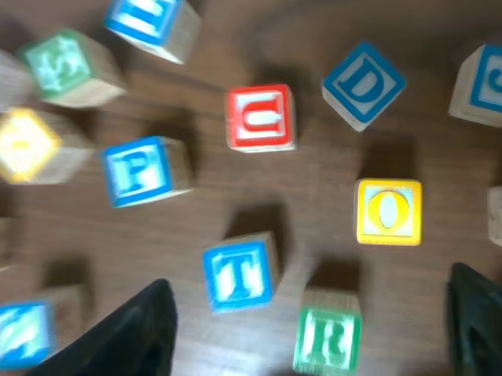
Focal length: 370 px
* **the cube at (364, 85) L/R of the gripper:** Right
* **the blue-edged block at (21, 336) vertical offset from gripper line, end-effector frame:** Down: 8.5 centimetres
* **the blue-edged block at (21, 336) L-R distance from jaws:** Left: 14.3 centimetres
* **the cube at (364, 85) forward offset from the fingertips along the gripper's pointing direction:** 10.7 centimetres
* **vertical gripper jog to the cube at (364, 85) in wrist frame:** Up: 3.4 centimetres
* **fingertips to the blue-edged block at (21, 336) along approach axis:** 6.2 centimetres
